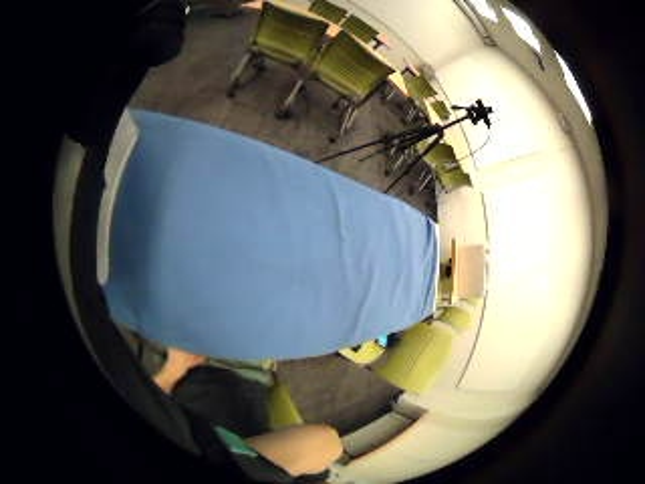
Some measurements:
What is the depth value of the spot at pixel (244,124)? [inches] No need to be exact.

approximately 35 inches

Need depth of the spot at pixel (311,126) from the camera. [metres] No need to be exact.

approximately 1.21 metres

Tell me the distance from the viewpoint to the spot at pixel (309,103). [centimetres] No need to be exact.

approximately 121 centimetres

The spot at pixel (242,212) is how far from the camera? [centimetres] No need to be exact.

approximately 26 centimetres

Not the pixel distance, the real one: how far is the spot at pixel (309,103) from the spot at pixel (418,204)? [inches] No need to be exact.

approximately 79 inches

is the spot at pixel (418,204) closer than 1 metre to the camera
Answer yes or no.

no

